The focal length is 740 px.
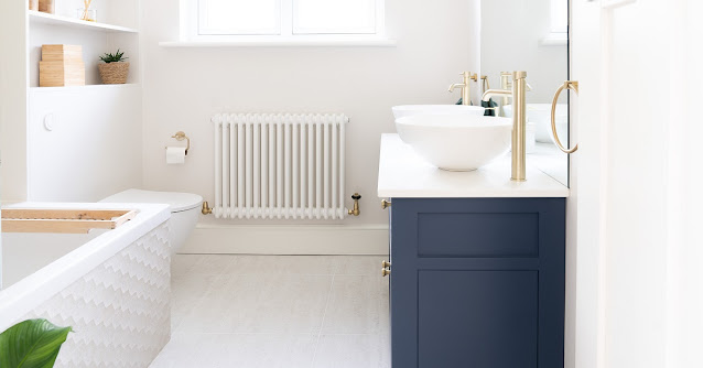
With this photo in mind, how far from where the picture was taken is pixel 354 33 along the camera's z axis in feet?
13.6

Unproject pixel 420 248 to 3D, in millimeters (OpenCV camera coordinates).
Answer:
(173, 162, 1856)

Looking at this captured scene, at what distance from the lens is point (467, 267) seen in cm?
186

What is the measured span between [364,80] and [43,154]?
171cm

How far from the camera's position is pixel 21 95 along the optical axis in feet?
9.34

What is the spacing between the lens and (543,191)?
1839mm

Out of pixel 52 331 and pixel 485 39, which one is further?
pixel 485 39

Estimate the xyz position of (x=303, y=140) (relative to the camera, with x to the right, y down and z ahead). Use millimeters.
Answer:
(-257, -234, 3957)

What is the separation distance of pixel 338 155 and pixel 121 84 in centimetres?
121

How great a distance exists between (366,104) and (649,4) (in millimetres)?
3198

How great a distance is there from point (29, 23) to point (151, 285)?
1460mm

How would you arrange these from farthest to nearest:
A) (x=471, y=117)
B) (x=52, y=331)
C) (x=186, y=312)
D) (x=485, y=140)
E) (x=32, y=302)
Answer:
(x=186, y=312), (x=471, y=117), (x=485, y=140), (x=32, y=302), (x=52, y=331)

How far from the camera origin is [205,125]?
13.5 ft

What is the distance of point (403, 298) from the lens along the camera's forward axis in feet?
6.10

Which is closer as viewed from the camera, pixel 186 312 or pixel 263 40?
pixel 186 312

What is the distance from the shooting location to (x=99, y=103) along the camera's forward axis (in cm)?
363

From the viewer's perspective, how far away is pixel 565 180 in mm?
1874

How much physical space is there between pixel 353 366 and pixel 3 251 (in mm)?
1215

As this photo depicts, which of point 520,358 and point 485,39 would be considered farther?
point 485,39

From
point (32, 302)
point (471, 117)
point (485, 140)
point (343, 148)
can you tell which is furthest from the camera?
point (343, 148)

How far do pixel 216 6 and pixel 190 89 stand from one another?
522 mm

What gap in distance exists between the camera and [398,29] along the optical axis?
400 centimetres

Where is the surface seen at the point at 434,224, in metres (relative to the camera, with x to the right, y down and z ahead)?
(0.21, 0.10, 1.86)
